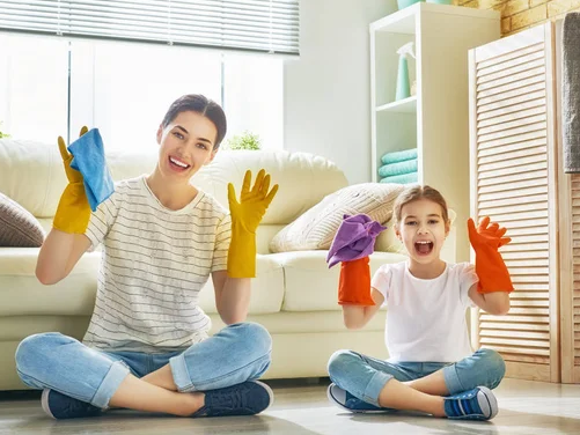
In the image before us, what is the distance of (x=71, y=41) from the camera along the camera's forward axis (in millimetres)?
3850

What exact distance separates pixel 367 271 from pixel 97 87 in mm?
2210

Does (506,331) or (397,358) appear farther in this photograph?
(506,331)

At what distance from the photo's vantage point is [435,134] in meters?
3.87

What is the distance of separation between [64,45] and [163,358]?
2238mm

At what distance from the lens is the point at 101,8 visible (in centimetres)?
388

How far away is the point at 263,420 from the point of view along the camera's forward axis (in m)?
1.96

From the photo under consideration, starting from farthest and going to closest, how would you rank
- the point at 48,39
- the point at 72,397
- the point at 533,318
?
1. the point at 48,39
2. the point at 533,318
3. the point at 72,397

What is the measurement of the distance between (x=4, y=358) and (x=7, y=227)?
1.33 feet

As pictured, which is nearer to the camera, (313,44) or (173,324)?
(173,324)

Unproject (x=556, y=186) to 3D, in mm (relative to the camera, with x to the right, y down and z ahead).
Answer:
(913, -105, 3061)

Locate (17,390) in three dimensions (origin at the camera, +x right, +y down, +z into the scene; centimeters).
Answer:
(-80, 51, 260)

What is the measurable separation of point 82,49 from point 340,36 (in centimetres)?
123

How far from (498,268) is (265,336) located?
0.58 meters

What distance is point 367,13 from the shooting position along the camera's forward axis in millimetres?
4384

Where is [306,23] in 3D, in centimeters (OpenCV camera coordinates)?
(8, -93, 427)

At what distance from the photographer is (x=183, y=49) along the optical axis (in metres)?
4.03

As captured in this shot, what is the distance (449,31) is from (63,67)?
172 centimetres

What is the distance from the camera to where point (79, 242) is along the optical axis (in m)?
2.05

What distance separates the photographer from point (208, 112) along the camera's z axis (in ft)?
7.09

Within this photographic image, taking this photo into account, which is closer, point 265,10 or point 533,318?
point 533,318

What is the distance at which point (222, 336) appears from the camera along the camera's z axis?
199 centimetres

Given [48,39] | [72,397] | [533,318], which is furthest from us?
[48,39]
